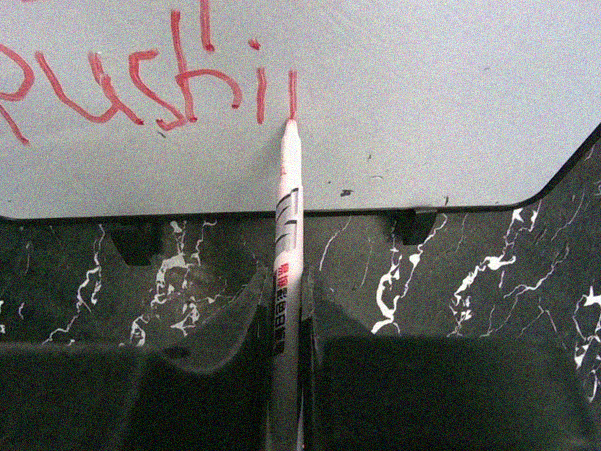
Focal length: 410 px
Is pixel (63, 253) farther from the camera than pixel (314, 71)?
Yes.
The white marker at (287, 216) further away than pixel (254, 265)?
No.
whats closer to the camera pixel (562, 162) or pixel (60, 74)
Pixel (60, 74).
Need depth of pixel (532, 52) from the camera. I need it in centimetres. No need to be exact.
About 15 cm.
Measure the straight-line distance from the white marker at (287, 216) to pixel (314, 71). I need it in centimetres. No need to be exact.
About 5 cm.
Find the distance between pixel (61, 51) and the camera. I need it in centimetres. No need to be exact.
About 13 cm.
